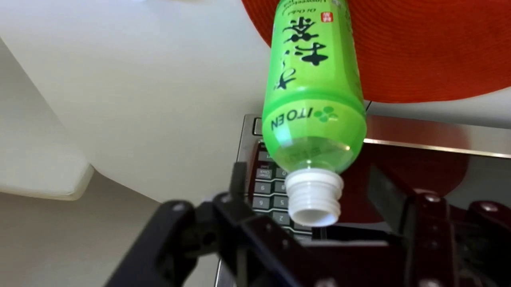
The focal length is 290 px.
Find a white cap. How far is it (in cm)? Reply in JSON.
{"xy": [314, 184], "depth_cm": 15.1}
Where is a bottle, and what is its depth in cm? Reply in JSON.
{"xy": [314, 128], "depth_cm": 16.9}
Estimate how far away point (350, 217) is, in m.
0.280
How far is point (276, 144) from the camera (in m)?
0.180
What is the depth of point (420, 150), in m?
0.316
